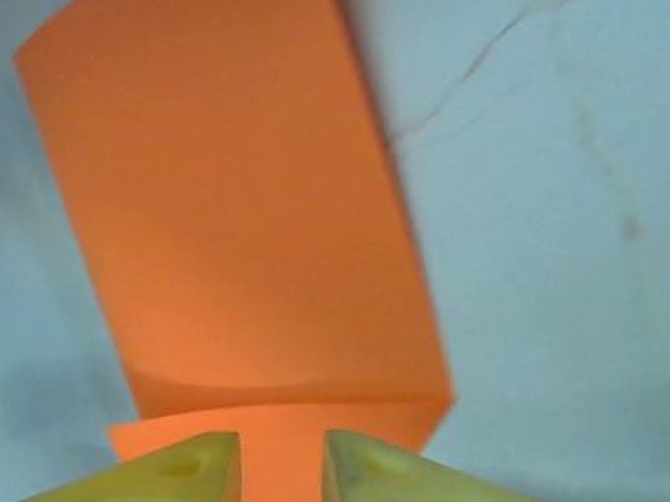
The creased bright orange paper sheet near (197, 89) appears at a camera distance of 0.144 metres.
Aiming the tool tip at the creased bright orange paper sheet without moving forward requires 0.019 metres left and 0.035 metres up.
